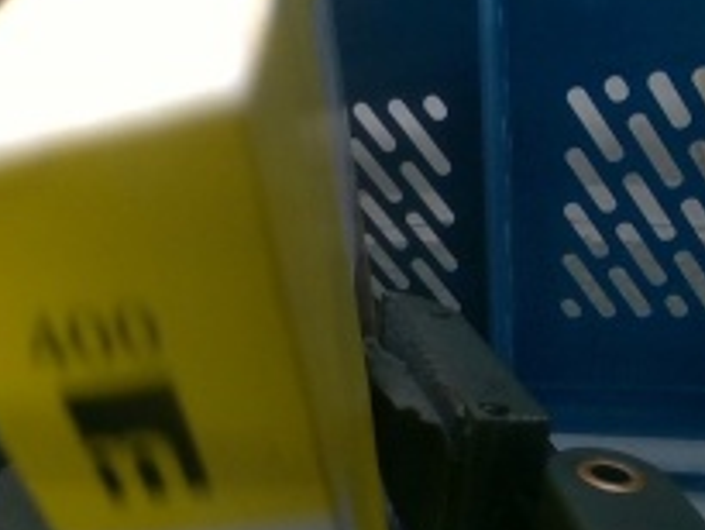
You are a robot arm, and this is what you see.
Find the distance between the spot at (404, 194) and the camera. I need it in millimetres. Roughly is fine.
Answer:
about 258 mm
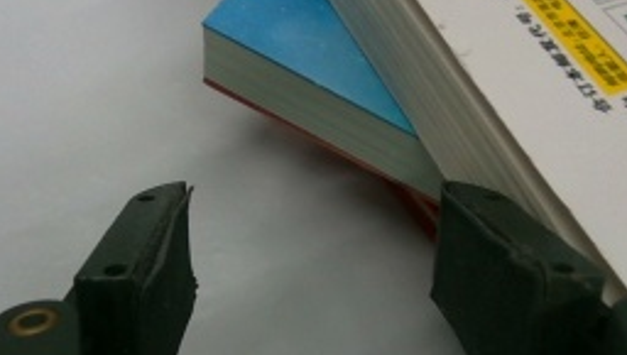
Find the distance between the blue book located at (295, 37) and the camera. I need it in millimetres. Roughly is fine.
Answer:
about 121 mm
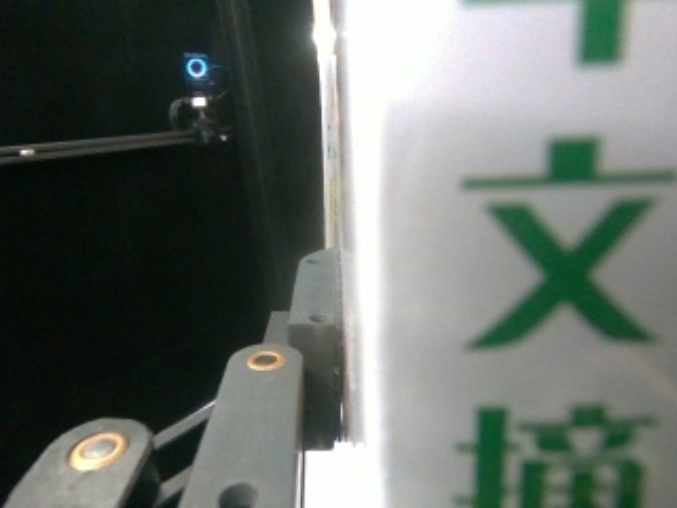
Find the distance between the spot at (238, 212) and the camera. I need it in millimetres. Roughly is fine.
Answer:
about 1614 mm
